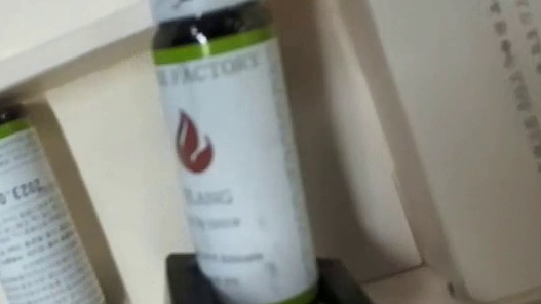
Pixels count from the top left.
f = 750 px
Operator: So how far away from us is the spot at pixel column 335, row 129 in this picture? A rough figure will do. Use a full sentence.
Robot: From the lens, the spot at pixel column 335, row 129 is about 0.21 metres away.
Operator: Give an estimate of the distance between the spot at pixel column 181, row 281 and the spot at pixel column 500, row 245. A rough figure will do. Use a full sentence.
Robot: The spot at pixel column 181, row 281 and the spot at pixel column 500, row 245 sit about 0.08 metres from each other.
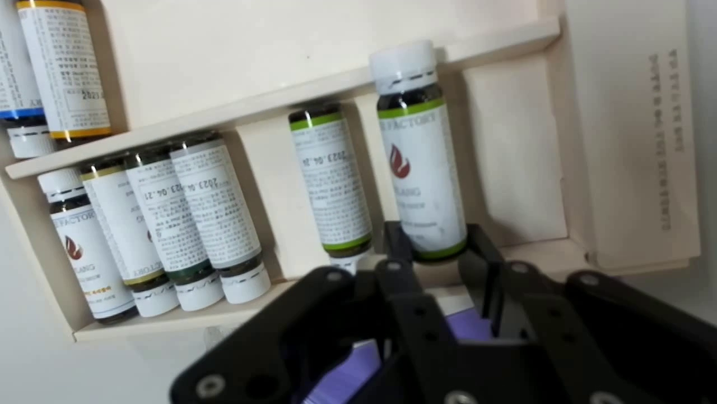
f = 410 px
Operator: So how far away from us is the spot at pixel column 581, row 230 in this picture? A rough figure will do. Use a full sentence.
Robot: From the lens, the spot at pixel column 581, row 230 is about 0.16 metres away.
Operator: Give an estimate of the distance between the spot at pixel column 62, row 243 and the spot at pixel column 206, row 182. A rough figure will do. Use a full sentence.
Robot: The spot at pixel column 62, row 243 and the spot at pixel column 206, row 182 sit about 0.09 metres from each other.
